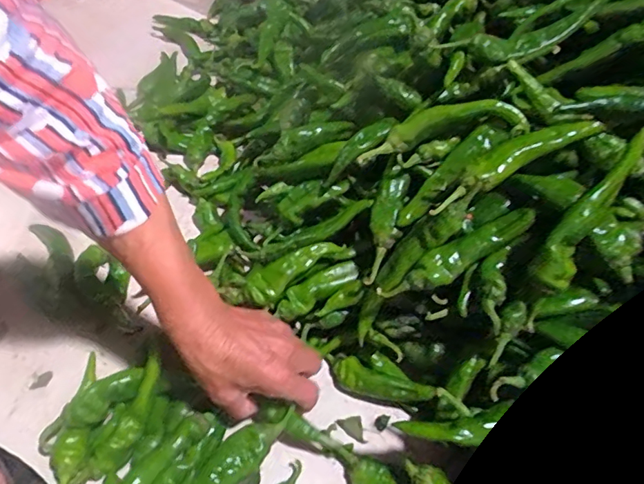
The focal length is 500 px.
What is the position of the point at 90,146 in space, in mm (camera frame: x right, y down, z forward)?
(-140, -58, 295)

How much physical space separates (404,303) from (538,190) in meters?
0.150

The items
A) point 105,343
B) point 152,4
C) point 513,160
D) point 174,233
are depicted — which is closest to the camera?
point 174,233

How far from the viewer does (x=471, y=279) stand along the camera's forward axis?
1.386 ft

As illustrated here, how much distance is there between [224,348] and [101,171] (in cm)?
16.4

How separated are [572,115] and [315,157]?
0.229 metres

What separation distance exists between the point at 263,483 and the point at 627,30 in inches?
19.23

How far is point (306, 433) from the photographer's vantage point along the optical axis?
441mm

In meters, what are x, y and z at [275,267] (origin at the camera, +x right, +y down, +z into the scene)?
(-0.045, 0.025, 0.486)

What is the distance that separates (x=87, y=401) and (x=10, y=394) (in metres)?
0.107

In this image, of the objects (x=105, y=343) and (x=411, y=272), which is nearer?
(x=411, y=272)

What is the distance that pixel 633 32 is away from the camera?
0.438 m

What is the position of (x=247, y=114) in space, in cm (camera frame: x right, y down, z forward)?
(-10.5, -17.8, 69.7)

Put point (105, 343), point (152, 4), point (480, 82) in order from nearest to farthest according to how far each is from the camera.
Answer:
1. point (480, 82)
2. point (105, 343)
3. point (152, 4)

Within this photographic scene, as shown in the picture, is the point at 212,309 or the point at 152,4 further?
the point at 152,4

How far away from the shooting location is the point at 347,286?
48.2 centimetres

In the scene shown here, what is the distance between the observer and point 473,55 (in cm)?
44.4

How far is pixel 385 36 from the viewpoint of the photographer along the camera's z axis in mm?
537

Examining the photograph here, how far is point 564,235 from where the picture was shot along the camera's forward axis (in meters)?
0.368

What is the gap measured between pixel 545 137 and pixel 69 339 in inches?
19.33

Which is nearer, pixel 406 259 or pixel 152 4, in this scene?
pixel 406 259

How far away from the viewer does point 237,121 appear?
0.694 meters

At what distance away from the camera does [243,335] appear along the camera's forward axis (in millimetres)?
402
